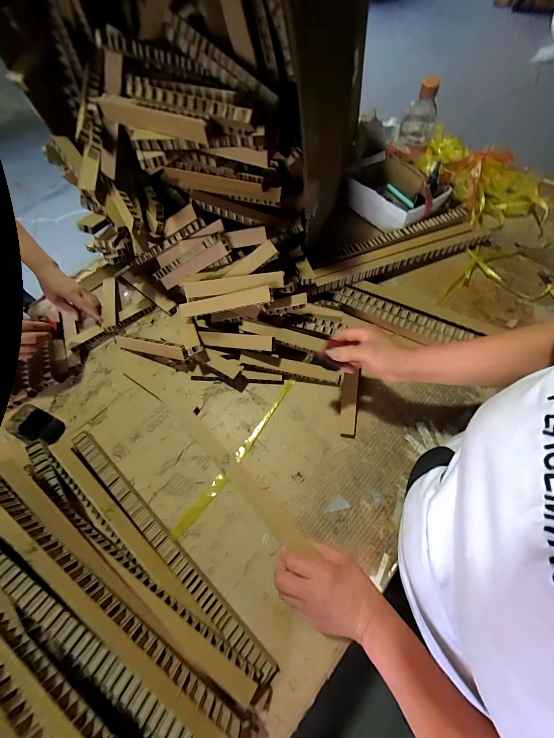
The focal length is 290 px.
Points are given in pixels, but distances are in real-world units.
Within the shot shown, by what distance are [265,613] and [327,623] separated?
0.124 meters

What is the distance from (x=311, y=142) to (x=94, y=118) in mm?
522

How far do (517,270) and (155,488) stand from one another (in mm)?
916

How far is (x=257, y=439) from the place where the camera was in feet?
1.781

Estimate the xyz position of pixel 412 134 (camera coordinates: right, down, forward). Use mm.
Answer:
(351, -610, 747)

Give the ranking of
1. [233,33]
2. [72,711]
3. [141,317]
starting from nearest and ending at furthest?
1. [72,711]
2. [233,33]
3. [141,317]

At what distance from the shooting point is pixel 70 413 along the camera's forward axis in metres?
0.593

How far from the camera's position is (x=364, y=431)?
0.538 metres

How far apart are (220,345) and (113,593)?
0.406 metres

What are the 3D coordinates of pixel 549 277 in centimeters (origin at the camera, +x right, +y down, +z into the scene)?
(63.3, -21.3, 66.6)

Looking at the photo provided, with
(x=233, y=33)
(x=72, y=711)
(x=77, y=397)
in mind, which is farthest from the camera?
(x=77, y=397)

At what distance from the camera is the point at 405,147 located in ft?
2.478

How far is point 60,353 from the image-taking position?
0.633 meters

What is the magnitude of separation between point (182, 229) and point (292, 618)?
0.702m

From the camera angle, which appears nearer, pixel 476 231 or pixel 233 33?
pixel 233 33

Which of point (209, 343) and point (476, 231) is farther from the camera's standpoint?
point (476, 231)

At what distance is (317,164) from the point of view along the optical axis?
863mm

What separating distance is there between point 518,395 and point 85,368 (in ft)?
2.421

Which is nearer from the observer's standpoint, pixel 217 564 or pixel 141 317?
pixel 217 564

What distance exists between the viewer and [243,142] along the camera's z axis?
424 millimetres

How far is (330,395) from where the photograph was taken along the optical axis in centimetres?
56.9

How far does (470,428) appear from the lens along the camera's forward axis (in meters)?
0.249

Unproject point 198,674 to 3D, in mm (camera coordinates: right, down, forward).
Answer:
(-95, 371, 348)
